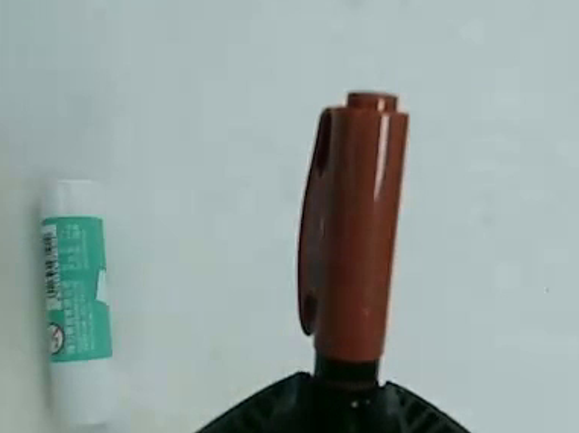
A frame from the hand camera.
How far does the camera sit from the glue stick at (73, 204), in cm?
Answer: ~25.2 centimeters
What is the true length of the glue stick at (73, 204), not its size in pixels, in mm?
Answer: ~90 millimeters
